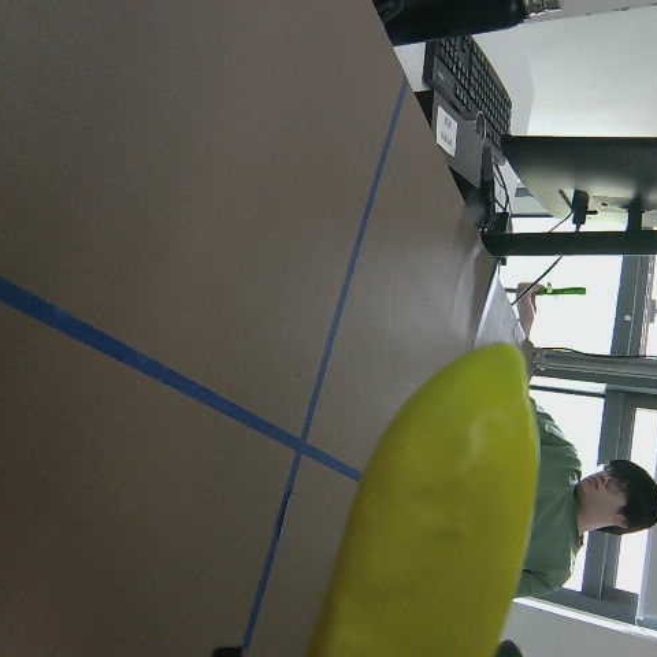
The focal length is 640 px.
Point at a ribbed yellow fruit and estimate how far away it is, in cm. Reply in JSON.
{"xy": [434, 546], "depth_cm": 12.4}
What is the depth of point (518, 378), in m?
0.143
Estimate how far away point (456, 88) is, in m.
1.043
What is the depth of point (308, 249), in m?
0.524
